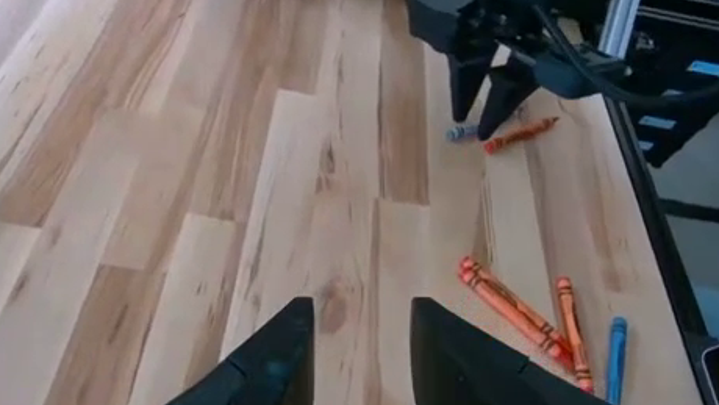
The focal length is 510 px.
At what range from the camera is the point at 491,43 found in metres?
0.403

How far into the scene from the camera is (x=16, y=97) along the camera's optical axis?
1.239 feet

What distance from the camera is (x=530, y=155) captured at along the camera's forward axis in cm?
45.5

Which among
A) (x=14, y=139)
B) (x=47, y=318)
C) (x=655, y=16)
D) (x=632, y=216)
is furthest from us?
(x=655, y=16)

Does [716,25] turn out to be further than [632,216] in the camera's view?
Yes

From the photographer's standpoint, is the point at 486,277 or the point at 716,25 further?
the point at 716,25

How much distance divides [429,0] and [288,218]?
17.8 centimetres

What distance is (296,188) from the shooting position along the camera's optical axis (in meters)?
0.380

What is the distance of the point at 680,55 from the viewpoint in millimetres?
621

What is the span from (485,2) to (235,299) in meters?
0.254

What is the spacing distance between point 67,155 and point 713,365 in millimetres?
464

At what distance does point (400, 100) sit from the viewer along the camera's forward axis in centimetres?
46.5

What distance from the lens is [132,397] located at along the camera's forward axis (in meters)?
0.267

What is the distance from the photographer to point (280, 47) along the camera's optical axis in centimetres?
47.7

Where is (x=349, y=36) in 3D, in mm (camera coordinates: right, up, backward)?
(-11, 161, -507)

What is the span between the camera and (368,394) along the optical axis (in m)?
0.298

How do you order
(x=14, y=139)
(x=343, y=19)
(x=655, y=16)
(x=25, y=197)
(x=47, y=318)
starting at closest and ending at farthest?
1. (x=47, y=318)
2. (x=25, y=197)
3. (x=14, y=139)
4. (x=343, y=19)
5. (x=655, y=16)

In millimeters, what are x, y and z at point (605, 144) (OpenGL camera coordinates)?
(224, 52, -484)

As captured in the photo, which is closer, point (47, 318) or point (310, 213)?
point (47, 318)

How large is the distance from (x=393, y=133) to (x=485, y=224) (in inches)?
4.29

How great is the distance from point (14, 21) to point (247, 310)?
34.4 cm

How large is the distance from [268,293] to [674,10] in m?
0.571

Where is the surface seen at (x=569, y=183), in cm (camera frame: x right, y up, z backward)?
(17.6, 1.5, -44.3)
